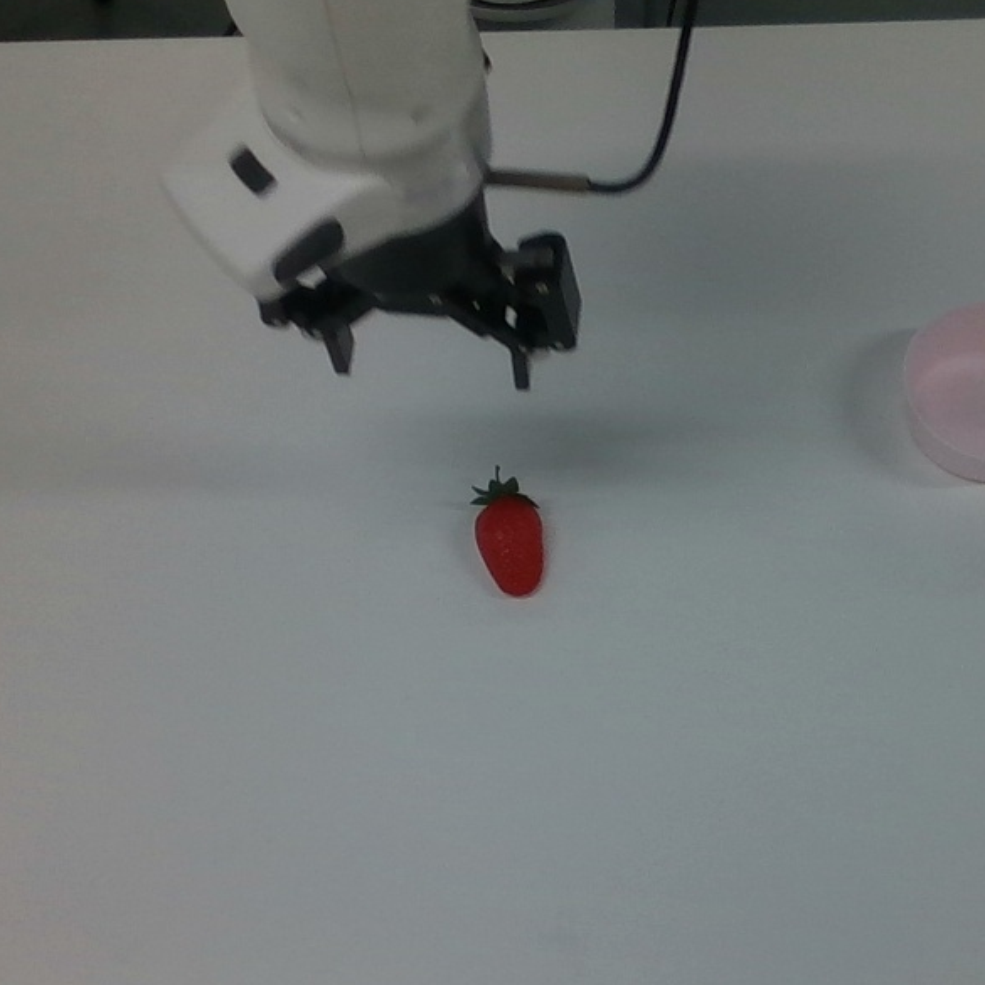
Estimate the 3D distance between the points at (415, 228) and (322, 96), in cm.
8.9
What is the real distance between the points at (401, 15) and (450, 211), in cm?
12.4
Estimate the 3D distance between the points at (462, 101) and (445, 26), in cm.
4.3
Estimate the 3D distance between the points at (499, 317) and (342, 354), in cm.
10.0
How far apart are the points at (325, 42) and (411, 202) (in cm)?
9.1
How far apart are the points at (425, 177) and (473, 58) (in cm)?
4.8
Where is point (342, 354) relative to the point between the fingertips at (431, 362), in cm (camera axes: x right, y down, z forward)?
-4.4, -0.3, -1.1
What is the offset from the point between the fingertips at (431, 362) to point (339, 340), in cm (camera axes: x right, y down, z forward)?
-4.3, -0.7, -2.5
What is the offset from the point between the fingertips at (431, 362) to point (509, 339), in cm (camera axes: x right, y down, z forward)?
4.4, -0.4, -5.0
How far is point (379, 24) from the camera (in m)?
0.50
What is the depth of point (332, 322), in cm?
72.1
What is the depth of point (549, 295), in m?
0.68
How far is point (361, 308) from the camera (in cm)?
69.9
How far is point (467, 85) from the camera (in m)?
0.56
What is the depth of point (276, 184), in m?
0.57
